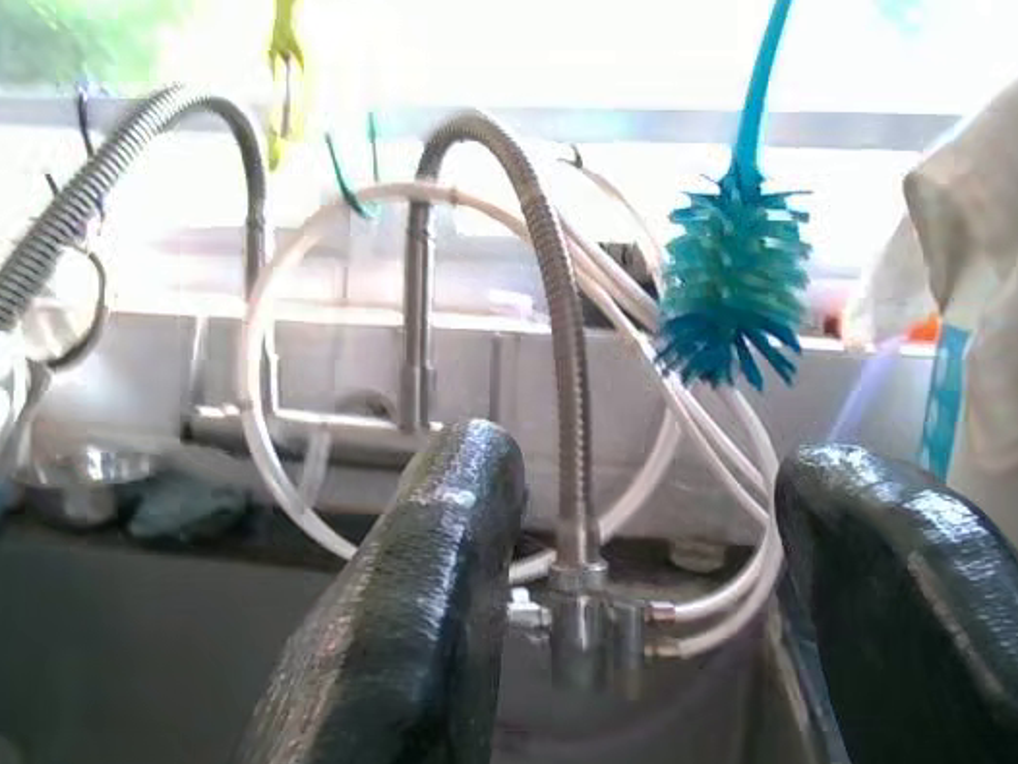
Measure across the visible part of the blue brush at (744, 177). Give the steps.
Physical size ≈ 14.0 cm
Opposite edges: (726, 383), (756, 57)
Size in the image = √((756 − 726)² + (383 − 57)²) = 327 px
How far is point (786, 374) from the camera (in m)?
0.295
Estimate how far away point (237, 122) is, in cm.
38.7
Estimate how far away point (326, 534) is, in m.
0.434
